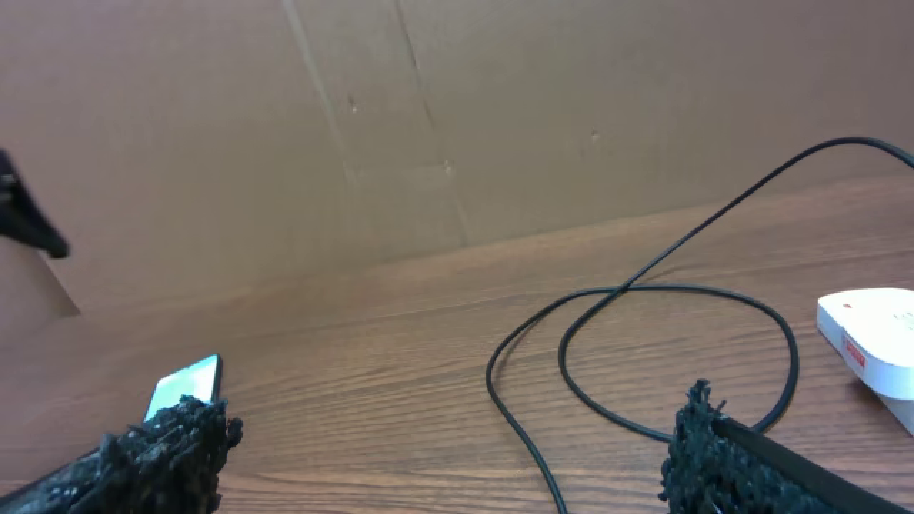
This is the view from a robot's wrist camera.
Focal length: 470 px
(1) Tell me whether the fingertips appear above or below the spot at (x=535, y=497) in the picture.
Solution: The fingertips appear above the spot at (x=535, y=497) in the picture.
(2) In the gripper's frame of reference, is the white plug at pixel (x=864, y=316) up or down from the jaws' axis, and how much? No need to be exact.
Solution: The gripper's vertical error to the white plug at pixel (x=864, y=316), expressed in its own frame, is 9 centimetres down.
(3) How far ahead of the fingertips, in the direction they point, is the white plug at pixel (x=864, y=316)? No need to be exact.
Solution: The white plug at pixel (x=864, y=316) lies ahead of the gripper tips, along the gripper axis, by 18 centimetres.
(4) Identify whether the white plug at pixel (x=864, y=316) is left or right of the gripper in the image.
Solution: Horizontally, the white plug at pixel (x=864, y=316) is offset from the gripper to the right.
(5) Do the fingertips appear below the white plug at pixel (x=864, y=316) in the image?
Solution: Yes.
